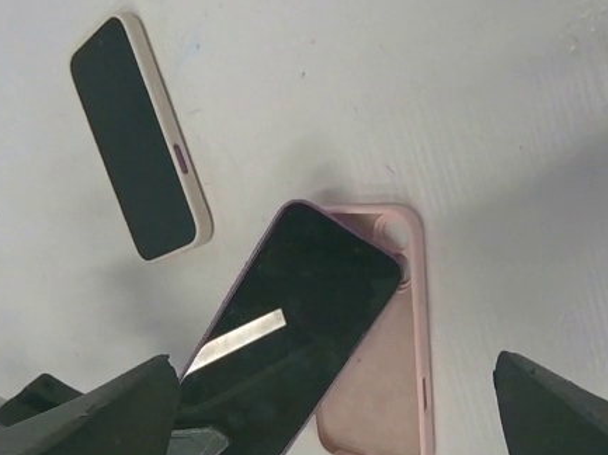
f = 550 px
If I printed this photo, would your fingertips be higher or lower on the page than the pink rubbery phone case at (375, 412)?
Higher.
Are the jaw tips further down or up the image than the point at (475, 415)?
Up.
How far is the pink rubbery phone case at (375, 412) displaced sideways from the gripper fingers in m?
0.021 m to the right.
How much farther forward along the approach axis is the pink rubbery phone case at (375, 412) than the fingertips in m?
0.066 m.
